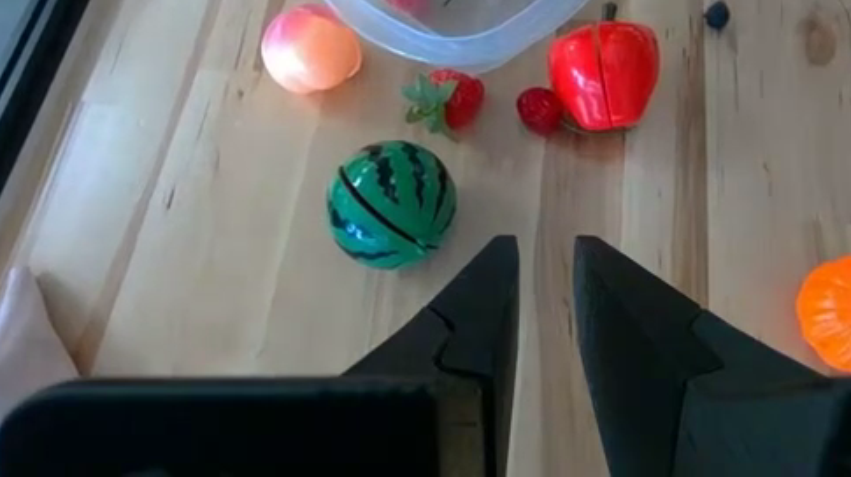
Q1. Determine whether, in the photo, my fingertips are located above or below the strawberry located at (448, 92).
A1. Below

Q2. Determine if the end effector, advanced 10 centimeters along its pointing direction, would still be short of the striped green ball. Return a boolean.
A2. True

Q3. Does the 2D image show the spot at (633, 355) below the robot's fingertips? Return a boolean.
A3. True

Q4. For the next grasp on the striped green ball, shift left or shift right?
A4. Left

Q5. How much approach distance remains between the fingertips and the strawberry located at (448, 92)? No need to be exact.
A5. 20 centimeters

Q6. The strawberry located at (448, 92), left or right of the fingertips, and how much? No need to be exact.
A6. 4 centimeters to the left

